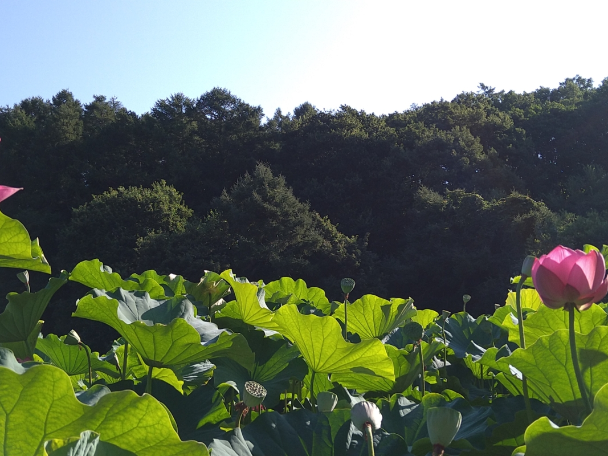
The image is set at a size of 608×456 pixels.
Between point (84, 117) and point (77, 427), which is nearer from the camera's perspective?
point (77, 427)

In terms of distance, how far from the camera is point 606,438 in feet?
1.67

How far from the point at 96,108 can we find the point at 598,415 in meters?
17.0

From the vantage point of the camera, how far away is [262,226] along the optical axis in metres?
12.4

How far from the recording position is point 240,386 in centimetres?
104

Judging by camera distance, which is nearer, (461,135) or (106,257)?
(106,257)

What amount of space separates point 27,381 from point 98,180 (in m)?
14.8

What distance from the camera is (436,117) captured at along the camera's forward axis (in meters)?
16.9

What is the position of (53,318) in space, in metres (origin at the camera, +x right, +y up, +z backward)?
(-4.24, -1.53, -10.41)

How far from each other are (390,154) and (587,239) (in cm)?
602

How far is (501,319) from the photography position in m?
1.41

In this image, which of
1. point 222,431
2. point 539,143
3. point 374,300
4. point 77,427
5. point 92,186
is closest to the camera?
point 77,427

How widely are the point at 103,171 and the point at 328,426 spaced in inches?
577

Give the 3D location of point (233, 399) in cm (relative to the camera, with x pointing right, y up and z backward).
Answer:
(-13, -31, -110)

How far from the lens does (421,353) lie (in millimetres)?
1005

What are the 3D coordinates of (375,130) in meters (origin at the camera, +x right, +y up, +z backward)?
(1.90, 2.59, -16.33)

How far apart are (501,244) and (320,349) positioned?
503 inches

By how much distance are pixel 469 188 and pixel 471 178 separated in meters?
0.34

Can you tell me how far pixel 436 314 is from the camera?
5.43 ft

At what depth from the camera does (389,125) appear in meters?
16.9

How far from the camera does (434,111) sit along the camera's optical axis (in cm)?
1707

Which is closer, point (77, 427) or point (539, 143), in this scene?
point (77, 427)

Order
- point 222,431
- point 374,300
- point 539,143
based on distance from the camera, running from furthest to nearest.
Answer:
point 539,143
point 374,300
point 222,431
